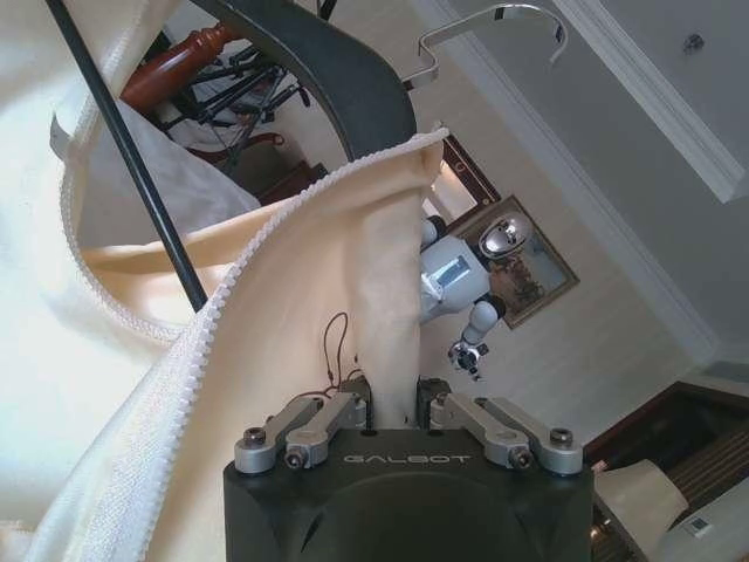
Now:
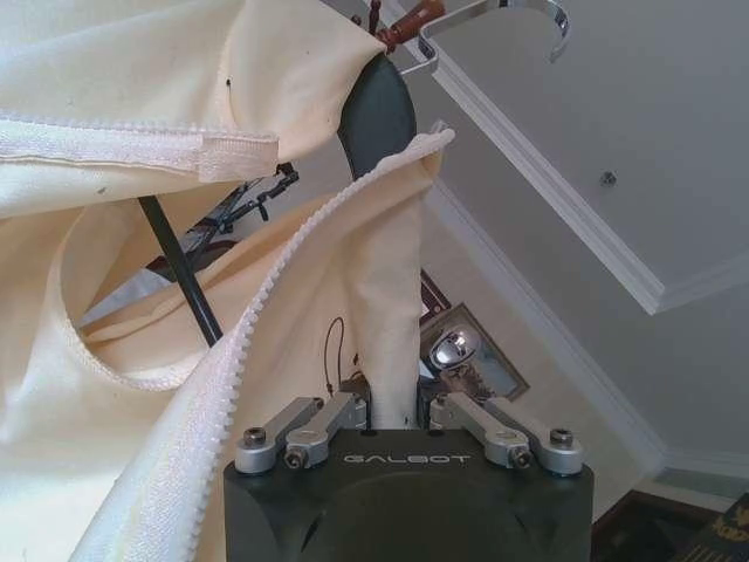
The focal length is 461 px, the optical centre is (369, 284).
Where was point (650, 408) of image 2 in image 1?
[707, 302]
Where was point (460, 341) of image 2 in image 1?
[511, 229]
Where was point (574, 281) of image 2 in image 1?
[637, 168]
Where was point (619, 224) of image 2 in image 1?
[700, 99]
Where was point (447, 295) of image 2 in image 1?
[497, 187]
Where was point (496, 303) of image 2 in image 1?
[549, 195]
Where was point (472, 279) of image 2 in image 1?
[524, 169]
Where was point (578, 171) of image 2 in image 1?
[657, 36]
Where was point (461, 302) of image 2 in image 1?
[511, 194]
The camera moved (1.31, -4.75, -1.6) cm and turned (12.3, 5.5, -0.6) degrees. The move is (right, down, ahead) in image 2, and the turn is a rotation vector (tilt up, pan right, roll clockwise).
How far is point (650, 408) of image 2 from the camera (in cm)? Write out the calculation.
Match in image 1: (707, 302)
Lens distortion: small
Without the rotation = (707, 302) rotated by (-12.3, -5.5, 0.6) degrees = (652, 402)
Disparity in y = 402 − 408 = -6 px, too small to triangulate
Estimated depth ≈ 316.7 cm
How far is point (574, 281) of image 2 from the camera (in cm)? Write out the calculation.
Match in image 1: (637, 168)
Lens distortion: small
Without the rotation = (637, 168) rotated by (-12.3, -5.5, 0.6) degrees = (575, 275)
Disparity in y = 275 − 281 = -6 px, too small to triangulate
Estimated depth ≈ 304.6 cm
